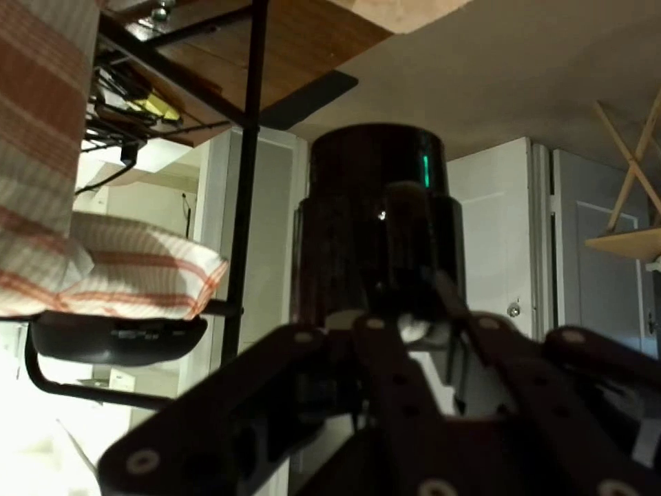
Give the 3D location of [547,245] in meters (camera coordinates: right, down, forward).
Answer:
(1.023, -0.011, 2.446)

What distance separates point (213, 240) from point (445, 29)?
141.1 centimetres

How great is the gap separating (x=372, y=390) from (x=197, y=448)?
0.03m

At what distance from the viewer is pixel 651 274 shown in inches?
110.60

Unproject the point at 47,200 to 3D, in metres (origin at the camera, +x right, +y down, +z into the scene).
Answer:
(-0.147, -0.025, 0.257)

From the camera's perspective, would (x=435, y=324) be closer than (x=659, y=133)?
Yes

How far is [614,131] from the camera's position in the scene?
203.2 cm

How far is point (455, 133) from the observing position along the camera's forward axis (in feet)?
7.96

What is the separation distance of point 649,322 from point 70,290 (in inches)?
122.13

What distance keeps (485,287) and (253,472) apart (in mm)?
2575

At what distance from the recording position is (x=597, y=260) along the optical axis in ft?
8.53

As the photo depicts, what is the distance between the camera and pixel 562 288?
2449mm

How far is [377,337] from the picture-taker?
121 millimetres

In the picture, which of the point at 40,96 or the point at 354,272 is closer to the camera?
the point at 354,272

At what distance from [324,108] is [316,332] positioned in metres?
2.23

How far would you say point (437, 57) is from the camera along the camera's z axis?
1.81 m

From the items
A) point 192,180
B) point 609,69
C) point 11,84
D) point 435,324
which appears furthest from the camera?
point 192,180

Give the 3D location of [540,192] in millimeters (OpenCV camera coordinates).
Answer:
(1006, -266, 2477)

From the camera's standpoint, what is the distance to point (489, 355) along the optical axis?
4.42 inches

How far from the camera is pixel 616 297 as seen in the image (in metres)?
2.64

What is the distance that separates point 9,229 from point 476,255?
8.311 feet

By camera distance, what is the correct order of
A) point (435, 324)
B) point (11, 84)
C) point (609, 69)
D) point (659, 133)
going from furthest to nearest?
1. point (659, 133)
2. point (609, 69)
3. point (11, 84)
4. point (435, 324)

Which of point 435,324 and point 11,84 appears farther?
point 11,84
